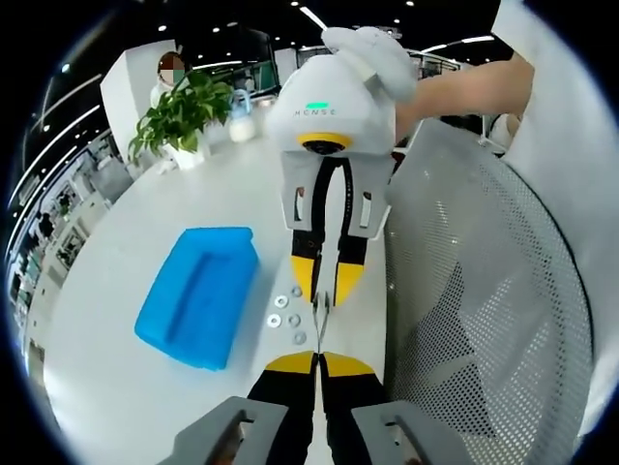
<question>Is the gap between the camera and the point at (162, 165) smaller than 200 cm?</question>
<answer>yes</answer>
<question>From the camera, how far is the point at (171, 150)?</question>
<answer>I'd say 50.7 cm.</answer>
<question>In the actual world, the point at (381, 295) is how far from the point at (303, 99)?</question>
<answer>Approximately 20.8 cm.</answer>
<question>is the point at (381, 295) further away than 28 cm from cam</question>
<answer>no</answer>
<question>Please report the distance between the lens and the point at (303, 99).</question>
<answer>Depth: 7.2 cm.</answer>
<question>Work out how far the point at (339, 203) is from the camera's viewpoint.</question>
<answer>34.0 cm, roughly.</answer>
